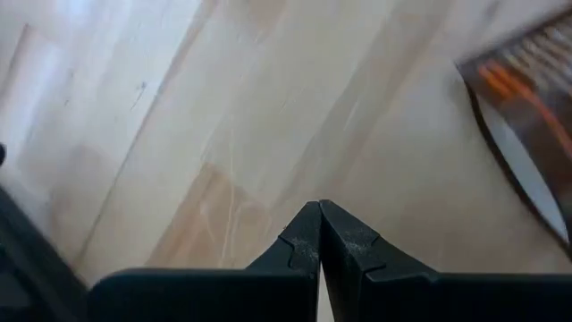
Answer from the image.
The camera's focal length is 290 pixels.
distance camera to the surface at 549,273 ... 9.6 centimetres
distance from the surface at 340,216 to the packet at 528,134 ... 7.1 centimetres
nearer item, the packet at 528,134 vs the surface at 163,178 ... the packet at 528,134
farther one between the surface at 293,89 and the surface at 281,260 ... the surface at 293,89
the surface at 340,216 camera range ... 8.8 centimetres
